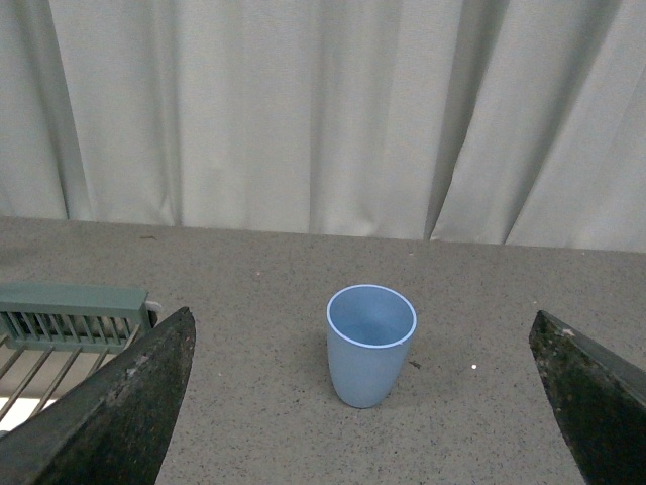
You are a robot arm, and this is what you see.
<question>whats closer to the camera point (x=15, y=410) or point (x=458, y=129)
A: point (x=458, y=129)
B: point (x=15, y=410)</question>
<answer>B</answer>
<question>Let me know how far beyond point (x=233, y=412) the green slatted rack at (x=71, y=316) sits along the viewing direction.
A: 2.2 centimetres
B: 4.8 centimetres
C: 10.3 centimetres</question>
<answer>C</answer>
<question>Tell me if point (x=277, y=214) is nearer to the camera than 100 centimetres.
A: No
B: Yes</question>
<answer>B</answer>
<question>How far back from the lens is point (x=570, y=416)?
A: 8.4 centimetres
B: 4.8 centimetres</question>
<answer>A</answer>
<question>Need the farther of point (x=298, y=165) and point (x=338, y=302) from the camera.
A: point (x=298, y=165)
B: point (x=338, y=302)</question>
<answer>A</answer>
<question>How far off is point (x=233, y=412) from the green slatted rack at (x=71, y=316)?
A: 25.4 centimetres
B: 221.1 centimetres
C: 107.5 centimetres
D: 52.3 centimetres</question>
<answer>A</answer>
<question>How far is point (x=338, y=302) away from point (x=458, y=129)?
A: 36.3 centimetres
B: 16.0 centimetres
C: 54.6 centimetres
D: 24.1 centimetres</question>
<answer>A</answer>
